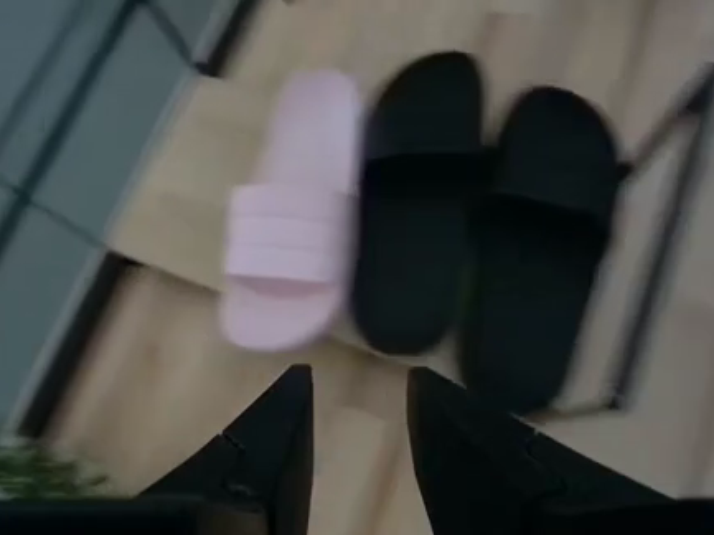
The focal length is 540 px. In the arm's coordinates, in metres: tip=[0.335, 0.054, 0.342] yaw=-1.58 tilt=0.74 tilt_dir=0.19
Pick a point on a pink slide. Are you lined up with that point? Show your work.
Pink slide: pixel (292, 212)
Going straight down, the gripper lands at: (407, 481)
Offset right in the picture ~ -0.070 m
Offset up in the picture ~ 0.187 m
Picture right, in the arm's axes = (cos(yaw), sin(yaw)) = (cos(-1.58), sin(-1.58)) = (-0.009, -1.000)
Picture up, in the arm's axes = (-sin(yaw), cos(yaw)) = (1.000, -0.009)
Move = offset right * picture right + offset up * picture up = -0.070 * (-0.009, -1.000) + 0.187 * (1.000, -0.009) = (0.188, 0.068) m
New position = tip + move = (0.335, 0.054) + (0.188, 0.068) = (0.523, 0.122) m
Distance to move = sqrt(0.188**2 + 0.068**2) = 0.200 m
Lined up (within 0.02 m)? 0.200 >= 0.02, so no
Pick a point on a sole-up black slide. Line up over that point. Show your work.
Sole-up black slide: pixel (419, 180)
Going straight down, the gripper lands at: (407, 481)
Offset right in the picture ~ 0.027 m
Offset up in the picture ~ 0.218 m
Picture right, in the arm's axes = (cos(yaw), sin(yaw)) = (cos(-1.58), sin(-1.58)) = (-0.009, -1.000)
Picture up, in the arm's axes = (-sin(yaw), cos(yaw)) = (1.000, -0.009)
Move = offset right * picture right + offset up * picture up = 0.027 * (-0.009, -1.000) + 0.218 * (1.000, -0.009) = (0.218, -0.029) m
New position = tip + move = (0.335, 0.054) + (0.218, -0.029) = (0.553, 0.025) m
Distance to move = sqrt(0.218**2 + (-0.029)**2) = 0.220 m
Lined up already (within 0.02 m)? 0.220 >= 0.02, so no
